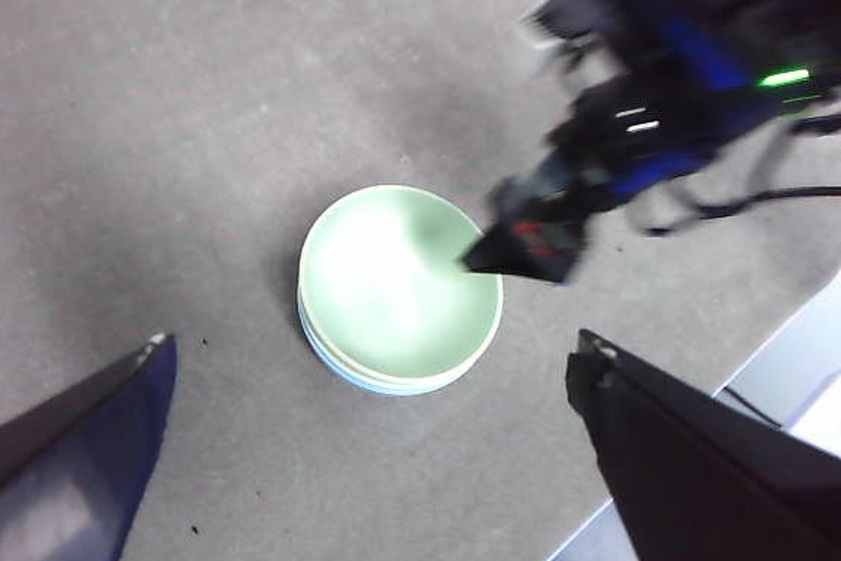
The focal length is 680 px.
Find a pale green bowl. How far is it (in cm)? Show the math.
Pixel: (391, 303)
Edge pixels: (300, 271), (501, 298)
Size in the image = sqrt((501 - 300)^2 + (298 - 271)^2) = 203 px
True size: about 14.3 cm
Depth = focal length * true size / size in the image = 680 * 14.3 / 203 = 47.9 cm
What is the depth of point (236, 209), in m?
0.553
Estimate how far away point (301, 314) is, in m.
0.464
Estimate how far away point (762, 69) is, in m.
0.286
